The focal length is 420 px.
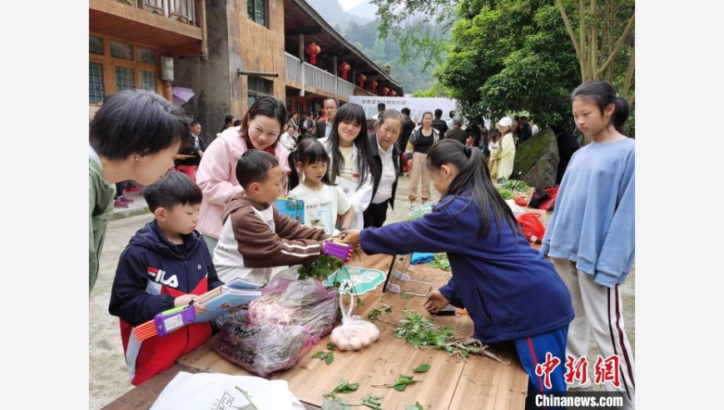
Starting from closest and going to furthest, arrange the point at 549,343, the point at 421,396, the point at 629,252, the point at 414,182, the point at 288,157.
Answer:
the point at 421,396 → the point at 549,343 → the point at 629,252 → the point at 288,157 → the point at 414,182

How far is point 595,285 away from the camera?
2629 millimetres

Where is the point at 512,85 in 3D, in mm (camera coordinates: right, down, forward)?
(3712, -2951, 10484)

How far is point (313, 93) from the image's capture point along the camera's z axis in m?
17.3

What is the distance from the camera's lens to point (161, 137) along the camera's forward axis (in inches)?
56.9

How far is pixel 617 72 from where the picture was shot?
1104cm

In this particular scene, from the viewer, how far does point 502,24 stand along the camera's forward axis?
38.9ft

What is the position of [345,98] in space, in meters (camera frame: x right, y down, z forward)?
(-0.83, -5.44, 21.75)

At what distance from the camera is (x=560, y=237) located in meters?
2.83

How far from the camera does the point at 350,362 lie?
5.94 feet

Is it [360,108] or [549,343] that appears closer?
[549,343]

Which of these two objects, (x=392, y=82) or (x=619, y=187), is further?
(x=392, y=82)

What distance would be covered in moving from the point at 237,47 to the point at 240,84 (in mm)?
956

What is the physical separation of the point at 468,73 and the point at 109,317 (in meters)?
11.1

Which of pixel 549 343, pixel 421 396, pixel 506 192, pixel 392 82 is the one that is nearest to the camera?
pixel 421 396

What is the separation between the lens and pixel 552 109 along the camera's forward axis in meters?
10.9

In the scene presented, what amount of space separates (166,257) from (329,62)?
67.7ft

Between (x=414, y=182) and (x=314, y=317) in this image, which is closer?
(x=314, y=317)

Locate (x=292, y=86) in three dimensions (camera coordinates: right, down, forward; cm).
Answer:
(-244, -416, 1489)

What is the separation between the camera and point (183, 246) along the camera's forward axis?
203 cm

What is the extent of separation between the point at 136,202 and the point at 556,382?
867 centimetres

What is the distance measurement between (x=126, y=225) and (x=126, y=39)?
4.35 m

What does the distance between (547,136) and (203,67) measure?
9.04 metres
